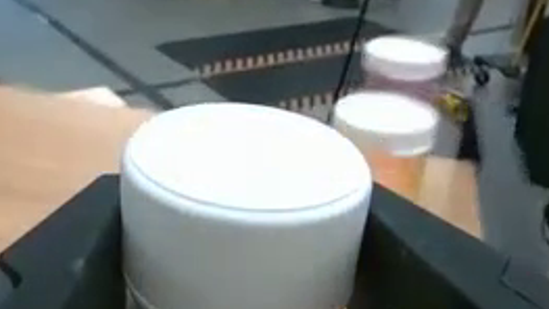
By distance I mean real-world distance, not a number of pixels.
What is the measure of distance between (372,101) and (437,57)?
0.200ft

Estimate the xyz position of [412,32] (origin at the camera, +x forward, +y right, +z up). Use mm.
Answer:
(3907, 759, 692)

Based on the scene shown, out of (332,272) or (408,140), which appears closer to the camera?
(332,272)

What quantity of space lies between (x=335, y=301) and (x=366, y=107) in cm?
10.1

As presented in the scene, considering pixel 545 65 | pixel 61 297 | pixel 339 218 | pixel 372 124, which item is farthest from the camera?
pixel 545 65

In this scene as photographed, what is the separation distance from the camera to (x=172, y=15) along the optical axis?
3.878m

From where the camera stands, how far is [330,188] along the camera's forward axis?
8.8cm

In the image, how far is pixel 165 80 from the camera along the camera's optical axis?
2.976 m

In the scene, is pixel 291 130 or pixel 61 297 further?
pixel 291 130

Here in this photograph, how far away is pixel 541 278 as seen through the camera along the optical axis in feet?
0.253

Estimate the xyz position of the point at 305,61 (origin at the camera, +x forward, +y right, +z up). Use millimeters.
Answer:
(3361, 146, 459)

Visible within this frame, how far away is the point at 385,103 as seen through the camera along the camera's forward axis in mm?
189

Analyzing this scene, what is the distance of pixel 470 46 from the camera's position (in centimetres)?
371.1

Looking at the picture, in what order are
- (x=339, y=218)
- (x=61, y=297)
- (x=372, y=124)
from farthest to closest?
1. (x=372, y=124)
2. (x=339, y=218)
3. (x=61, y=297)

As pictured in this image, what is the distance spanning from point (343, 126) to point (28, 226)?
0.123 m

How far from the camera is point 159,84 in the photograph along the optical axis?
114.98 inches

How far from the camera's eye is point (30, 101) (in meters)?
0.324

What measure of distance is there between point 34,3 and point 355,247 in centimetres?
416.9

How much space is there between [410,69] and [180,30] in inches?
138.48

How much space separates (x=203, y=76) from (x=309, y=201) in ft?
9.928

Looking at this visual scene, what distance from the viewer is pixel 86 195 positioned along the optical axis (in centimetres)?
9.5

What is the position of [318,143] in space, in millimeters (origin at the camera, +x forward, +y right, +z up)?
(98, 6, 2)

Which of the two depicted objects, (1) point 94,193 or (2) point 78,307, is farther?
(1) point 94,193
